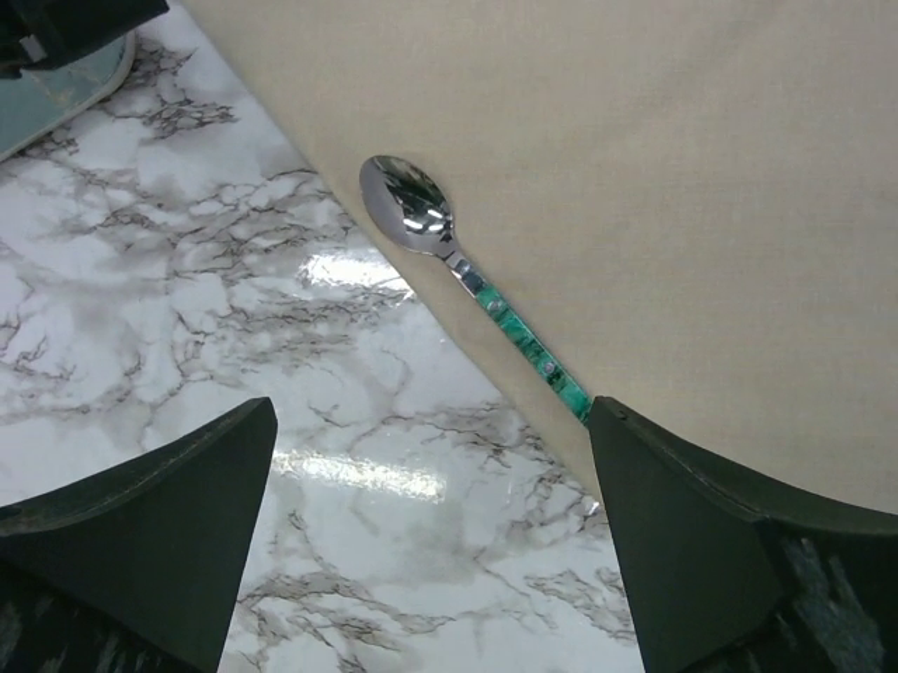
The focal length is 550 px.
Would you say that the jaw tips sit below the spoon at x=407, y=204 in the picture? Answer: Yes.
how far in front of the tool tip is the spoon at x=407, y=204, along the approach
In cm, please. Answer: Approximately 17.7cm.
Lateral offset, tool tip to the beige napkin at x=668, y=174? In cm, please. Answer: Right 12.7cm.
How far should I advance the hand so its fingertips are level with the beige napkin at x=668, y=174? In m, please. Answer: Approximately 0.184m.
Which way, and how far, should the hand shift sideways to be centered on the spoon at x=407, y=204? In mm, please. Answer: Left 18mm.
